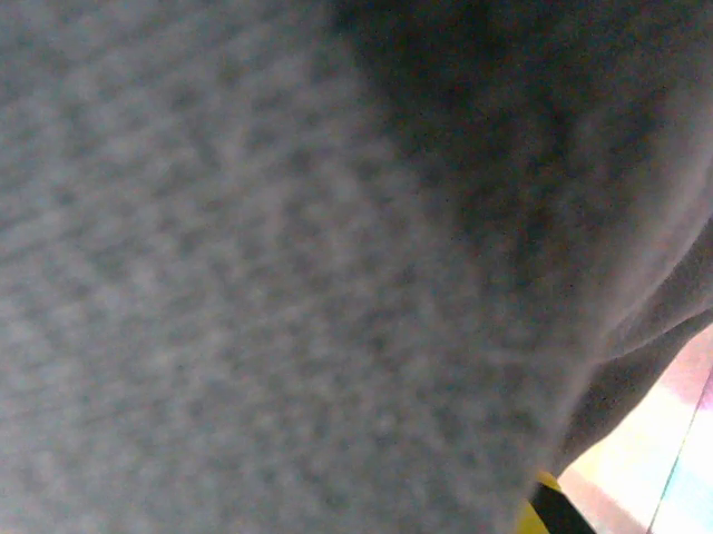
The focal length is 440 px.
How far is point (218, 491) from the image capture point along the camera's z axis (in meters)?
0.05

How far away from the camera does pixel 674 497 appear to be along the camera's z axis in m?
0.48

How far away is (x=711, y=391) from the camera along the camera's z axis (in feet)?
1.22

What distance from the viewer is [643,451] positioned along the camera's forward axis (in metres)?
0.34

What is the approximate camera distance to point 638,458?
0.34 metres

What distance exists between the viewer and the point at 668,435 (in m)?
0.37

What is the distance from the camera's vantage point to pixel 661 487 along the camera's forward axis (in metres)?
0.45

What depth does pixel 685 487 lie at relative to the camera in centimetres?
45.8
